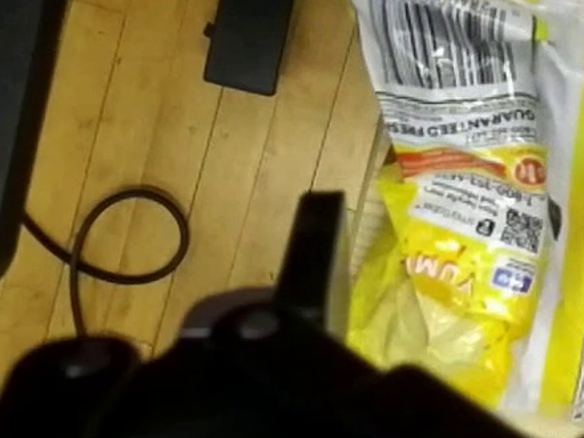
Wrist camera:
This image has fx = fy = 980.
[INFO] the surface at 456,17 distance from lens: 8 inches.
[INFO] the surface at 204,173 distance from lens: 42 inches.
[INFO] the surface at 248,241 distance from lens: 42 inches.
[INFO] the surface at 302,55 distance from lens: 40 inches.
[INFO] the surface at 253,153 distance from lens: 41 inches.
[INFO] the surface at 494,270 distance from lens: 9 inches.
